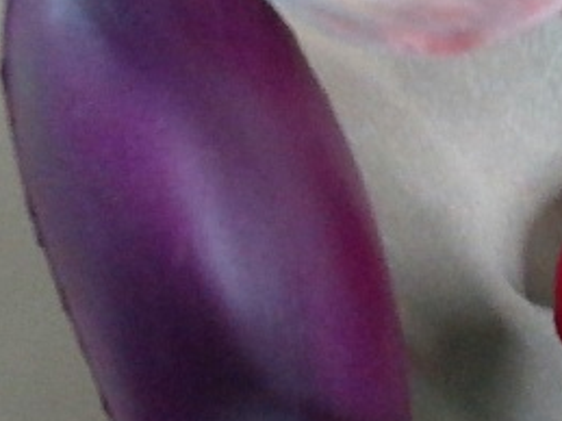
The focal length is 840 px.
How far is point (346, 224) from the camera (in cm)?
9.3
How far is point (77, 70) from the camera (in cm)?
8.0
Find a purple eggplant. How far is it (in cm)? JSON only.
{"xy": [205, 226], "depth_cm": 8.4}
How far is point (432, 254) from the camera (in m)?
0.139
